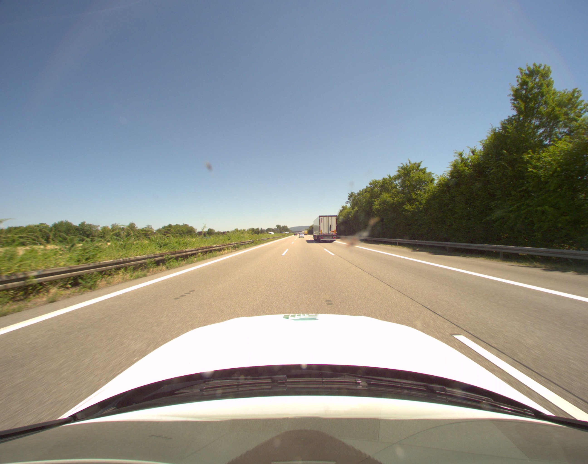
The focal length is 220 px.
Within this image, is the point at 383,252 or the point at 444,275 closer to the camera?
the point at 444,275

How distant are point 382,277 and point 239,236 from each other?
18761 millimetres

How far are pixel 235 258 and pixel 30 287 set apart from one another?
890cm

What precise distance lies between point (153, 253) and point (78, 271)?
3.22 metres

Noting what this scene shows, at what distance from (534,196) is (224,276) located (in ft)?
52.7

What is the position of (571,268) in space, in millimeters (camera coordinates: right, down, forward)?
(10652, 1455, 8581)

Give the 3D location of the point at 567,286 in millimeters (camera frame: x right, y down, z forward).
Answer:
(7040, 1440, 5739)

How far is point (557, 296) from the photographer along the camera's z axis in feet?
16.2

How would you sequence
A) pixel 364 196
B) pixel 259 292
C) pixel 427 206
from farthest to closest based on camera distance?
1. pixel 364 196
2. pixel 427 206
3. pixel 259 292

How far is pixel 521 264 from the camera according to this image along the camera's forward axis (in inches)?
378

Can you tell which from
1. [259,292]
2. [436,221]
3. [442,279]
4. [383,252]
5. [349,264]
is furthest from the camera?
[436,221]

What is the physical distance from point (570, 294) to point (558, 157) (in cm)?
964

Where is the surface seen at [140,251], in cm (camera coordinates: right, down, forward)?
(-661, 88, 926)

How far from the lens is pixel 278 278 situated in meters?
7.37

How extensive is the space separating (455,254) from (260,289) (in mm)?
13565

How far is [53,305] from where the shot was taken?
15.9ft

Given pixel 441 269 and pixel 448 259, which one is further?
pixel 448 259

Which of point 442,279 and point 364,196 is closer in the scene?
point 442,279

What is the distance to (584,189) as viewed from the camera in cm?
1007

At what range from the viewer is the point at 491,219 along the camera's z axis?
1409 cm

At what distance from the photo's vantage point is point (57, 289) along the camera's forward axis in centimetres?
588

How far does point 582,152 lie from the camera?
10261 millimetres

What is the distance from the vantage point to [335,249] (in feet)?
64.1
